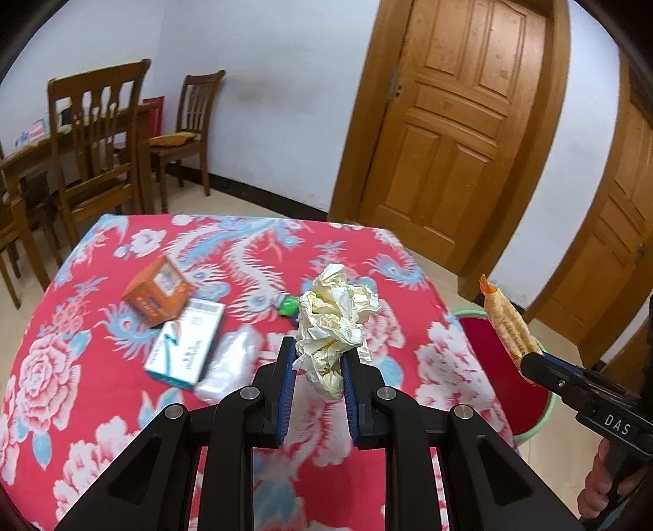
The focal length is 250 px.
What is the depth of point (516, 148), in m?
0.904
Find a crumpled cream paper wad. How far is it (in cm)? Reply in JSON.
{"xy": [335, 323], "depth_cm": 10.9}
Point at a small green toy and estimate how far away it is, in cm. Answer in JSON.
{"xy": [288, 306], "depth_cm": 25.3}
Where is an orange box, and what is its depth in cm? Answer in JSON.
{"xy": [157, 292], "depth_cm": 18.2}
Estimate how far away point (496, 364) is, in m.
0.385
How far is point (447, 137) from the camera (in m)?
1.105
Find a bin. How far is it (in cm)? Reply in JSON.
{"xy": [490, 347], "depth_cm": 38.9}
